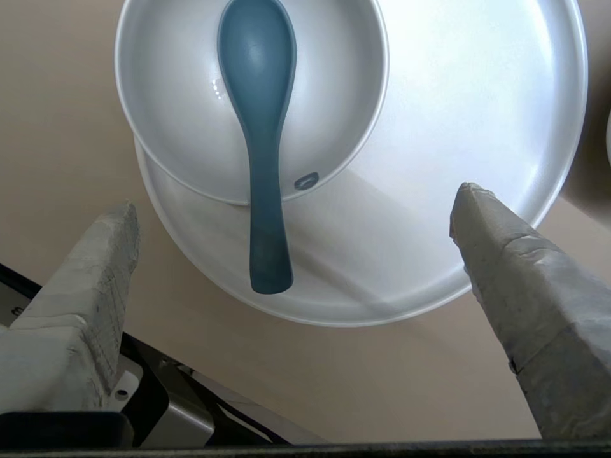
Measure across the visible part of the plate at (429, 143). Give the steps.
Real size ≈ 24.3 cm
Opposite edges: (202, 272), (586, 54)
Apparent size = √((586 - 202)² + (272 - 54)²) = 442 px
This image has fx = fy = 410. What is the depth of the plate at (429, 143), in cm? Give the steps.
Depth = focal length × real size / apparent size = 410 × 24.3 / 442 = 22.5 cm
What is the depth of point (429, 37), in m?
0.216
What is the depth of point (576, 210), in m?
0.245
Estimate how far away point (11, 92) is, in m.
0.246
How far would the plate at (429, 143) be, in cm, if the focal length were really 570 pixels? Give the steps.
Depth = focal length × real size / apparent size = 570 × 24.3 / 442 = 31.3 cm
